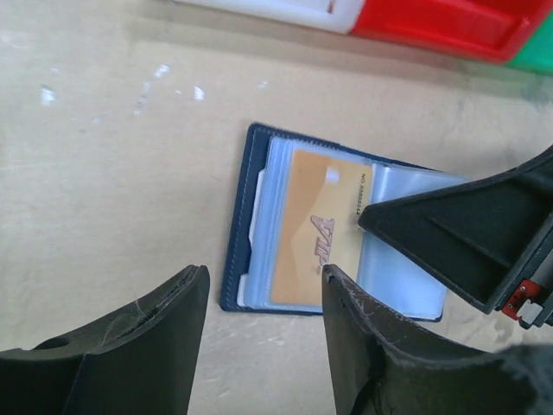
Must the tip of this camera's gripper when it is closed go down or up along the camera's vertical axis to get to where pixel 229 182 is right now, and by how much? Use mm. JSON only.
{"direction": "up", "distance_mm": 40}

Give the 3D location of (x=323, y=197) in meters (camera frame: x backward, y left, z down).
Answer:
(-0.211, -0.027, -0.006)

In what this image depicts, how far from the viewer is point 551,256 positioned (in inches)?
6.10

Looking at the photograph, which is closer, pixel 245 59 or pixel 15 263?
pixel 15 263

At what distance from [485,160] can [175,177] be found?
0.225 meters

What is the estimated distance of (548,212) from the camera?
158 millimetres

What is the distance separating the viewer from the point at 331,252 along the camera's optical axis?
0.706 ft

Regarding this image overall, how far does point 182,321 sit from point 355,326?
2.02 inches

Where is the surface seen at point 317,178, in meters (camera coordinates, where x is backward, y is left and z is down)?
(-0.209, -0.023, -0.016)

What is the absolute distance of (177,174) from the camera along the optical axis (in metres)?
0.197

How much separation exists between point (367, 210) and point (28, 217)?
0.558 ft

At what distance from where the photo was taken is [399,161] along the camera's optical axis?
0.248m

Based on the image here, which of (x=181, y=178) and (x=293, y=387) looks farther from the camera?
(x=293, y=387)

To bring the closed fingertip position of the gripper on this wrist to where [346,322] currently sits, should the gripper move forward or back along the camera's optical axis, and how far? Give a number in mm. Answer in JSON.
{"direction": "back", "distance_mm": 52}

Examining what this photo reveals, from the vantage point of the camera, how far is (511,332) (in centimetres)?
28.8

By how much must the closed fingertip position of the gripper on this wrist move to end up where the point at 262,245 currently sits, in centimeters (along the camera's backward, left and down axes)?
(-5.4, 0.3, -0.6)

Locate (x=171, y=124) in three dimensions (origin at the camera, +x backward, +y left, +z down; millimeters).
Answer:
(-196, 55, -43)

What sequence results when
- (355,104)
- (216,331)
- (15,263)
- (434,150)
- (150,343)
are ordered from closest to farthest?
(150,343) < (15,263) < (216,331) < (355,104) < (434,150)

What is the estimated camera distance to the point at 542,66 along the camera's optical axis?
0.249 m

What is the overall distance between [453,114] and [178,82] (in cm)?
19.1

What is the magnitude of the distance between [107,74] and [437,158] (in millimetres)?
213

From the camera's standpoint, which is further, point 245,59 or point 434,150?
point 434,150

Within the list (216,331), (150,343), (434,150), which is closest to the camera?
(150,343)

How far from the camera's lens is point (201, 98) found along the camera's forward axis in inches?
7.91

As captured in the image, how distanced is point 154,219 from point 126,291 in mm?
39

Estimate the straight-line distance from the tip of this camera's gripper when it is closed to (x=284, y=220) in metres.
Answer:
0.060

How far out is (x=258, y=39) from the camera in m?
0.212
